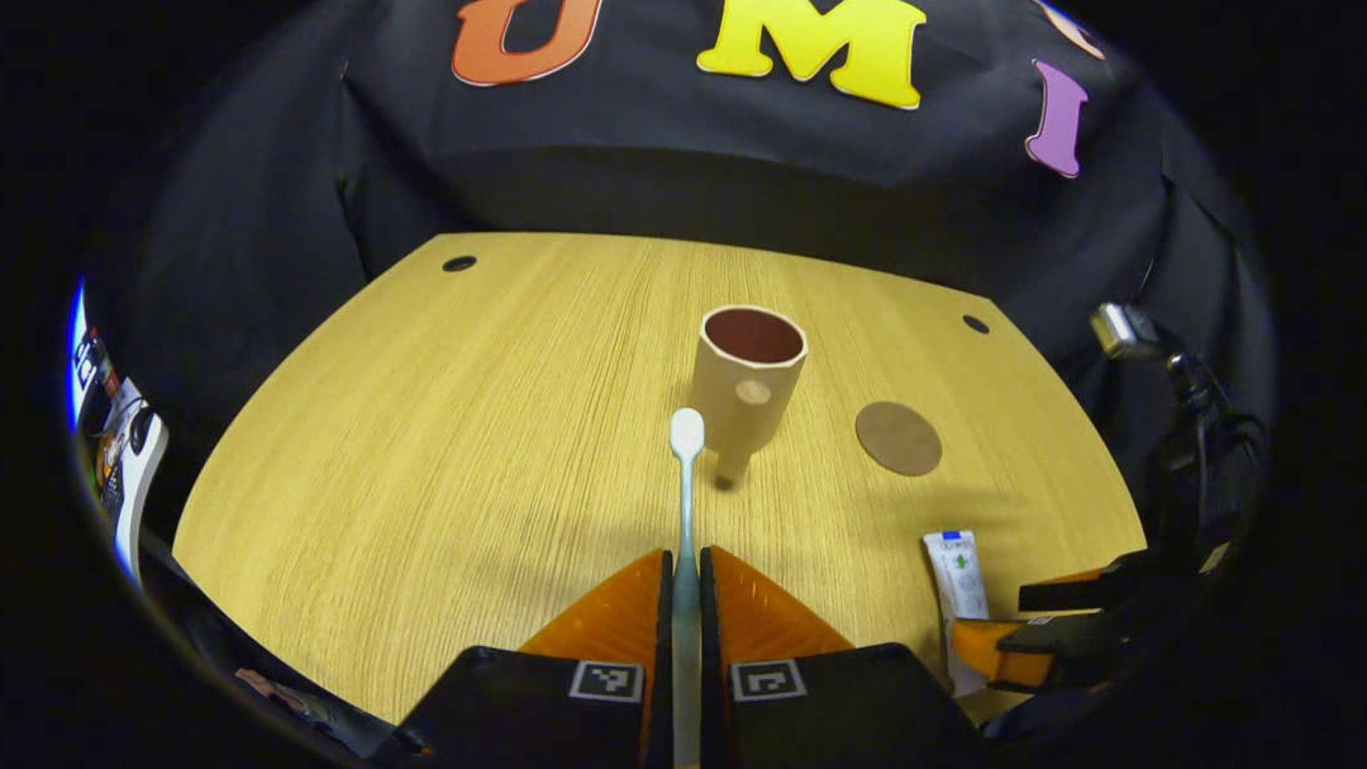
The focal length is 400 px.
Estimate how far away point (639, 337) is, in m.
0.393
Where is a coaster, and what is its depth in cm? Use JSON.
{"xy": [899, 438], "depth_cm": 31.8}
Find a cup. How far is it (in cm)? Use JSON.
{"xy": [752, 341], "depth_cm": 29.0}
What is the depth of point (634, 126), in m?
0.441
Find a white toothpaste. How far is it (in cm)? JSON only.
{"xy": [949, 546], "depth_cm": 23.1}
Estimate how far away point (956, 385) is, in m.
0.394
